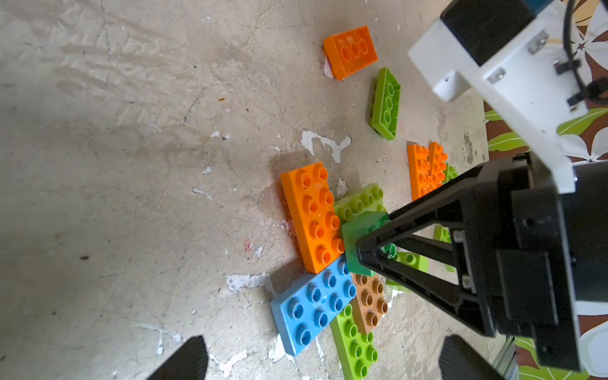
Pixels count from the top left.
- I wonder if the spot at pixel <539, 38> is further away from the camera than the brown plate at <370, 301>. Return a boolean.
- false
